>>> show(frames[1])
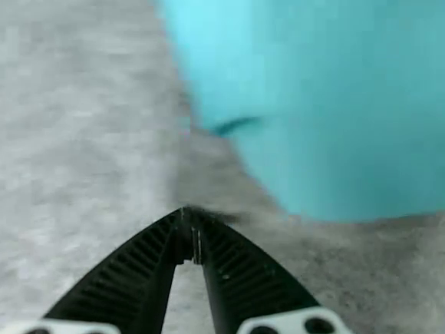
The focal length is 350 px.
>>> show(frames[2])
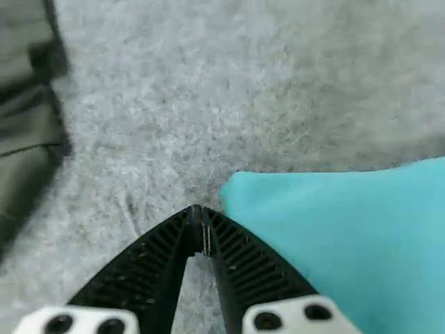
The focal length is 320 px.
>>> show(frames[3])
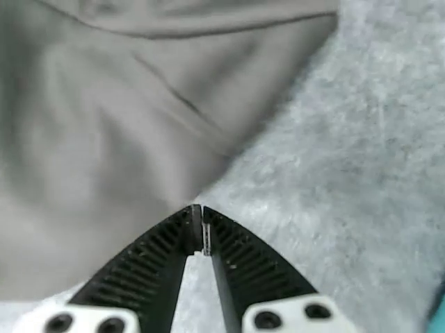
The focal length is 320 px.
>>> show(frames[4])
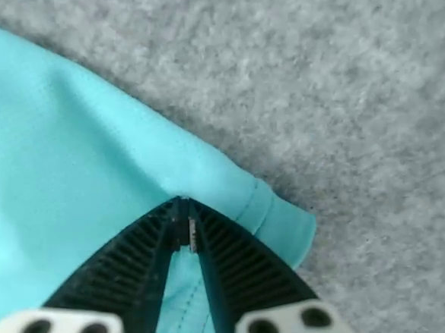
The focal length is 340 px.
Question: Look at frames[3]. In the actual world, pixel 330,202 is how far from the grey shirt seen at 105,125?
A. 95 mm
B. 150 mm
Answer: A

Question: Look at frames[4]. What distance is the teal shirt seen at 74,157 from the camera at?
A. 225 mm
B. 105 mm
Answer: B

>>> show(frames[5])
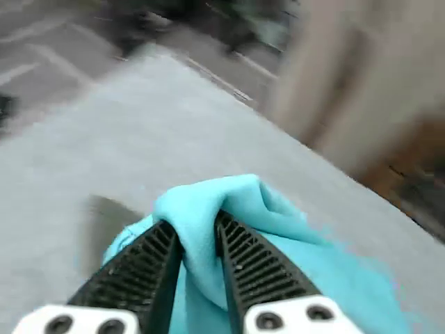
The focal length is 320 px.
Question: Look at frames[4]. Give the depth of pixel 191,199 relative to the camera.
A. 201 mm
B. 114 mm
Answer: B

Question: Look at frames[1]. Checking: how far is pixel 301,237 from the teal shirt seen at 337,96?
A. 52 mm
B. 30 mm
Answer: A

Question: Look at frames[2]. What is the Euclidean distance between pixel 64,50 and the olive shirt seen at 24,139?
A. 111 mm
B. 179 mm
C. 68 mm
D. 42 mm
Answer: D

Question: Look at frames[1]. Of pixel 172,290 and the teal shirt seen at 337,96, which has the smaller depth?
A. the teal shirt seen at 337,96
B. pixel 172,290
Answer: A

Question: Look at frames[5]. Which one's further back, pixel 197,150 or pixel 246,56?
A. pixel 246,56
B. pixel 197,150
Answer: A

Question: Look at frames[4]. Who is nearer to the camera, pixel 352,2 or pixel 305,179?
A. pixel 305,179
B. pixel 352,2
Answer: B

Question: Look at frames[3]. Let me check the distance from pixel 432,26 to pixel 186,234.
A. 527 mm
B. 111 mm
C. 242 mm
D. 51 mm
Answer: B

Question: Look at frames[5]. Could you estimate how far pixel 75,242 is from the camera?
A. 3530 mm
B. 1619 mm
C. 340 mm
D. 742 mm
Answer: C

